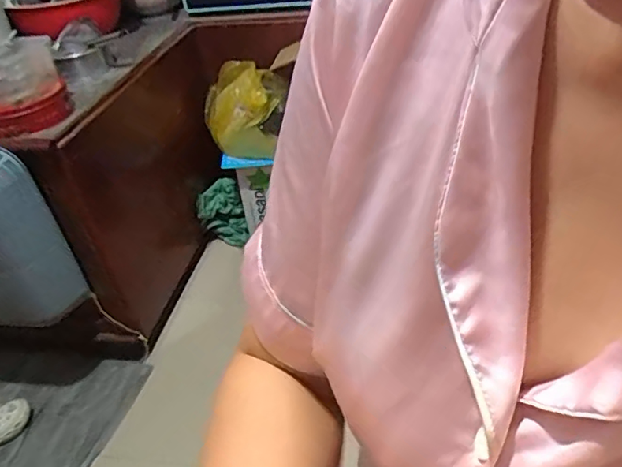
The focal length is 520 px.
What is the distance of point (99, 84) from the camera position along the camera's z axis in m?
1.451

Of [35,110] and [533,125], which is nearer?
[533,125]

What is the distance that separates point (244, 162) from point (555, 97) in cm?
169.3

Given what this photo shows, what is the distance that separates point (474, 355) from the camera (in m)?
0.193

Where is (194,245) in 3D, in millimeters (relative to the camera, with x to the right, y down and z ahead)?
(-459, 48, 2072)

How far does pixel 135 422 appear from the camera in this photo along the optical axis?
1.554 metres

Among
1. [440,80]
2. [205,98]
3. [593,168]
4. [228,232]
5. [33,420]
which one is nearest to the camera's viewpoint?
[593,168]

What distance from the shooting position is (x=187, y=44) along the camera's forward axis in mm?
1764

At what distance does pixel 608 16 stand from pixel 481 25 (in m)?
0.039

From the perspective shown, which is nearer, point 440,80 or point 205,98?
point 440,80

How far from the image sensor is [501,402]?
0.188 meters

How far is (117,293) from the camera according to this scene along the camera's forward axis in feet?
5.715

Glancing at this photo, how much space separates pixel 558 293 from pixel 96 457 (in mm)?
1542

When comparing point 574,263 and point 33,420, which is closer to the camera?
point 574,263

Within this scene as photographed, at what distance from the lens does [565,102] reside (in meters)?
0.172

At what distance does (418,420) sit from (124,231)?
63.88 inches

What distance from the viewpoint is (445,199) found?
7.64 inches

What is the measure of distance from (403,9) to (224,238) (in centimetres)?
188.3

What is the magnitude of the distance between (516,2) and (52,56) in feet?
4.768

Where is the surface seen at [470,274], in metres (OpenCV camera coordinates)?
(0.061, 0.016, 0.196)

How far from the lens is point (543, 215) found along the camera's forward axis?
184mm

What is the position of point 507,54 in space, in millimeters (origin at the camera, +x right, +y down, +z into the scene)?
(65, -59, 170)

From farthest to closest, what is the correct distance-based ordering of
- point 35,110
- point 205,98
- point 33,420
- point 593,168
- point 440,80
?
point 205,98
point 33,420
point 35,110
point 440,80
point 593,168
